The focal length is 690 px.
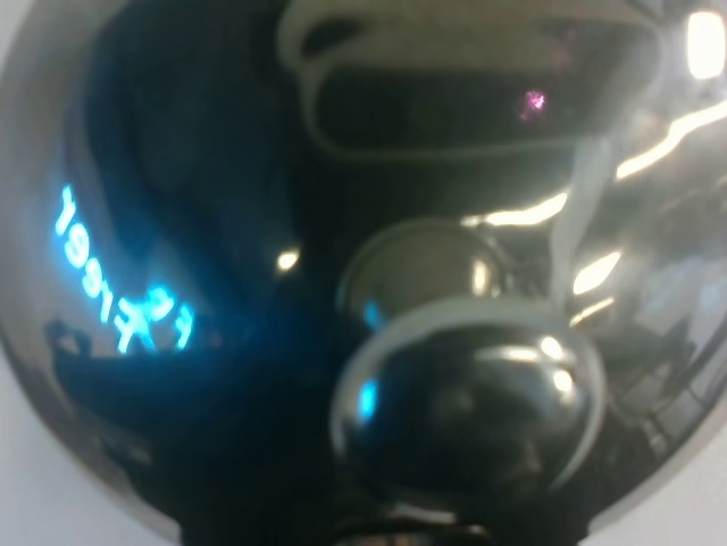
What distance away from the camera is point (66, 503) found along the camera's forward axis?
7.65 inches

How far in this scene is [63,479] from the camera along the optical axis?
193 mm

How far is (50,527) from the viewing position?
0.195 m

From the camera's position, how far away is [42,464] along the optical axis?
0.193 m
